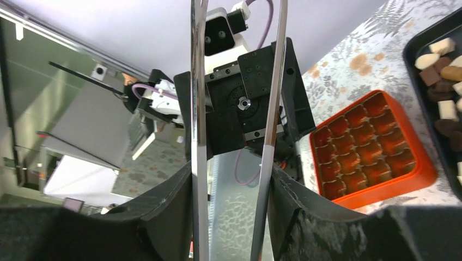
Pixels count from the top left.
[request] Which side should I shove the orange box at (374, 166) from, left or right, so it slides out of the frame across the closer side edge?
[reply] left
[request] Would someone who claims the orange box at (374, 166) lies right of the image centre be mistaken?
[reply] no
